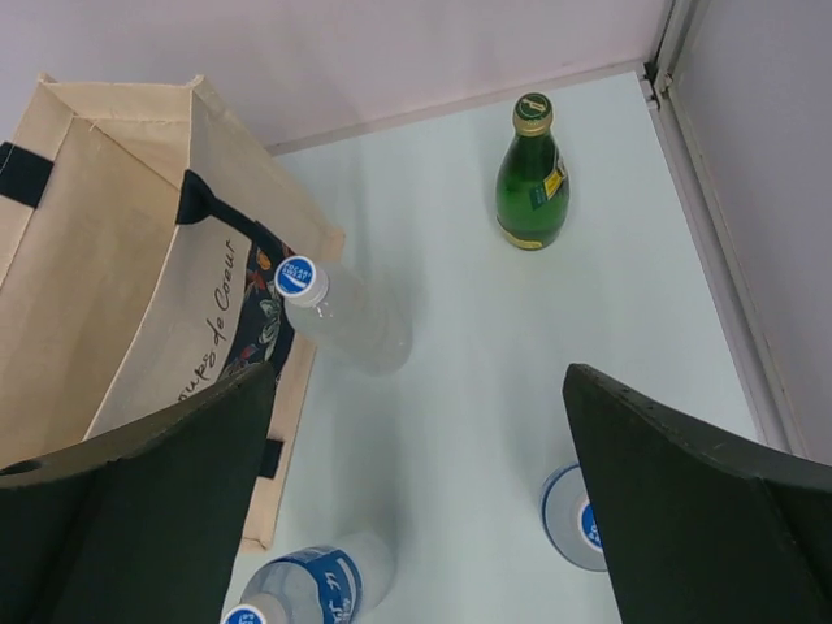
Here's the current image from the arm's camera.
**How far do I shift left or right to line up with the green bottle? Answer in inches.**
Seen from the wrist camera, the green bottle is offset from the fingertips by 3.6 inches to the right.

**Tell me how far into the scene the green bottle sits, measured from the camera. Answer in inches.**
The camera is separated from the green bottle by 16.1 inches.

**Would the gripper have to move left or right to meet the bag @ (x=151, y=221)?**
With the gripper as reference, the bag @ (x=151, y=221) sits to the left.

**How far does the hand need to go straight ahead to be even with the bag @ (x=151, y=221)? Answer in inches.**
The axial distance from the jaws to the bag @ (x=151, y=221) is 11.1 inches.

